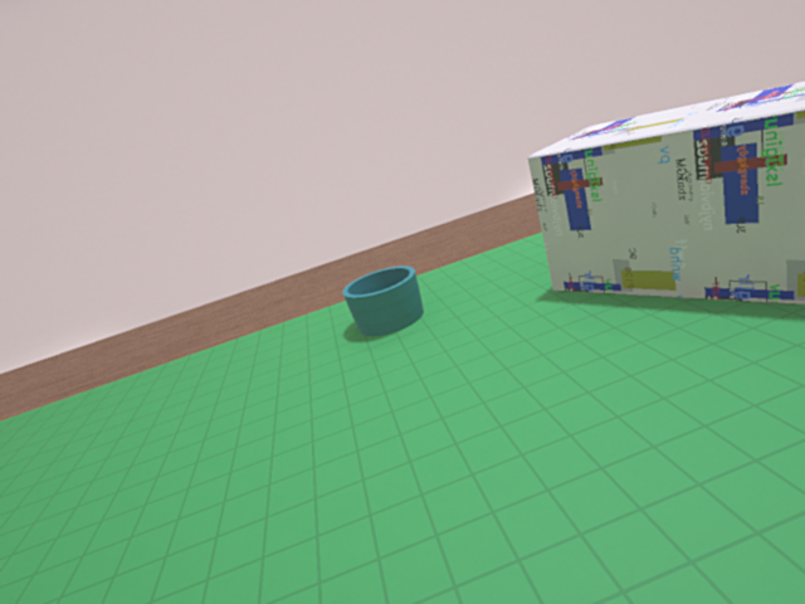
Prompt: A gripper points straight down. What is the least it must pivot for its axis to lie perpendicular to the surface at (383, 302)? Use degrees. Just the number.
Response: 88

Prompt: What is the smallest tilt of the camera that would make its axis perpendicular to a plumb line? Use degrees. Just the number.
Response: 20

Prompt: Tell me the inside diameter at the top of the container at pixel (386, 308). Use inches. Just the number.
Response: 1.5

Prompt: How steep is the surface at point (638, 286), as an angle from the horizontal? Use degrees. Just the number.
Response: 90

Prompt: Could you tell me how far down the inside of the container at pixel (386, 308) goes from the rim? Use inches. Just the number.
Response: 0.9

